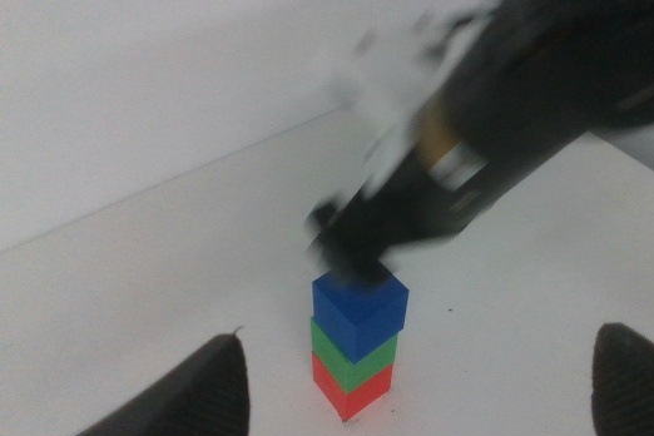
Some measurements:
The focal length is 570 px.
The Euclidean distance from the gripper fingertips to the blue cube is 11 inches.
